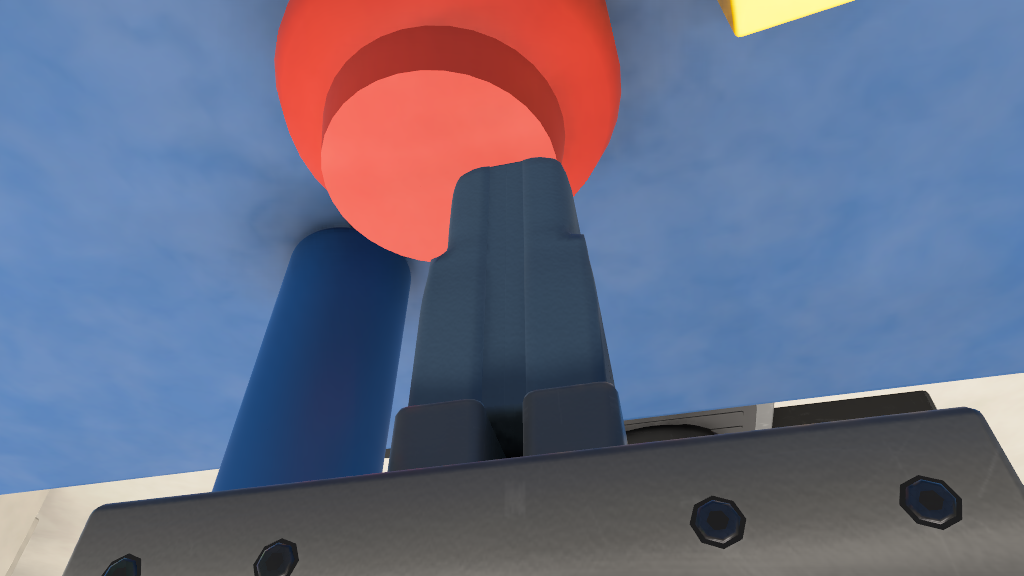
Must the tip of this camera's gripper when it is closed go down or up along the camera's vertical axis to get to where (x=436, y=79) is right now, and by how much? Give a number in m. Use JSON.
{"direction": "up", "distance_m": 0.042}

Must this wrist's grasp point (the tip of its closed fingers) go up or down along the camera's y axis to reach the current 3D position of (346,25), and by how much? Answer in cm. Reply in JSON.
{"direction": "up", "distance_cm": 6.1}

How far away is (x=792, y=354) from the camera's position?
1.276ft

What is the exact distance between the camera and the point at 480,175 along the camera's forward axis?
11.5 cm

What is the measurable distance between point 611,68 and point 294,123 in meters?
0.098

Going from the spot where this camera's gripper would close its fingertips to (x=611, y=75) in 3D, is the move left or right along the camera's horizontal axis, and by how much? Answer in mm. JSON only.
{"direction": "right", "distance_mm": 27}

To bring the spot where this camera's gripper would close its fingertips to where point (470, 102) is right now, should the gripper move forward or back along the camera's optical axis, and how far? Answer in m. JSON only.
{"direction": "forward", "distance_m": 0.038}

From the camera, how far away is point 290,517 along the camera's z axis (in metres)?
0.070

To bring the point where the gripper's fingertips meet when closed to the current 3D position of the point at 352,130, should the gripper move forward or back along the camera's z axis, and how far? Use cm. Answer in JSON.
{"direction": "forward", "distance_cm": 4.4}

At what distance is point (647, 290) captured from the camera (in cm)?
35.0

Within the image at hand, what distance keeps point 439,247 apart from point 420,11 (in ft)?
0.223

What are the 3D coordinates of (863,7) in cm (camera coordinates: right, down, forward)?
(12.8, -10.2, 24.2)

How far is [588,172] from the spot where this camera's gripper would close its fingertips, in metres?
0.094

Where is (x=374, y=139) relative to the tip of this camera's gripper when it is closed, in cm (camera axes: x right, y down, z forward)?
(-4.0, -3.0, 4.6)

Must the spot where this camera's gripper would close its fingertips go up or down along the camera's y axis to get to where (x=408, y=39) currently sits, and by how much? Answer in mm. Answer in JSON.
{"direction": "up", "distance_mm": 54}

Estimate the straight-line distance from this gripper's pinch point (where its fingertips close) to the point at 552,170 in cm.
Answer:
2.2

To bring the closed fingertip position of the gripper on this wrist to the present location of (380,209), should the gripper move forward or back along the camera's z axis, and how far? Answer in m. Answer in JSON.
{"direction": "forward", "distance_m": 0.064}

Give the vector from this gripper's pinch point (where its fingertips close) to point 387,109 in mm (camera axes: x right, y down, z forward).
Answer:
(-35, -36, 40)

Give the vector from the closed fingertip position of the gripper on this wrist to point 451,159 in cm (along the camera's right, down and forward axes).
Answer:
(-2.0, -2.6, 5.1)

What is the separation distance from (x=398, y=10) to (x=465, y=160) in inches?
1.65
